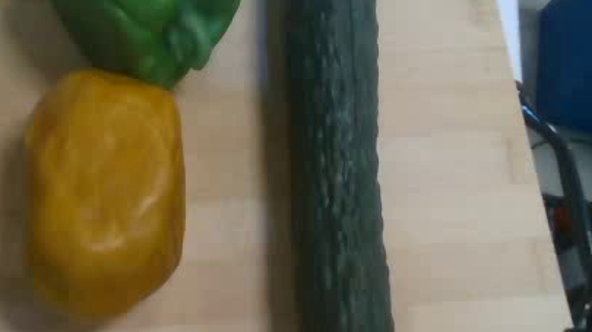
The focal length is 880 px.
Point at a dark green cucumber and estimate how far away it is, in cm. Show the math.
Location: (332, 50)
Opposite edges: (292, 192), (378, 190)
Size in pixels = √((378 − 292)² + (192 − 190)²) = 86 px
Physical size ≈ 3.1 cm
Depth = focal length × physical size ÷ size in pixels = 880 × 3.1 ÷ 86 = 31.7 cm
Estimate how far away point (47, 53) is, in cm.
35.7
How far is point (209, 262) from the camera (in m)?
0.342
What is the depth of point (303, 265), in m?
0.320
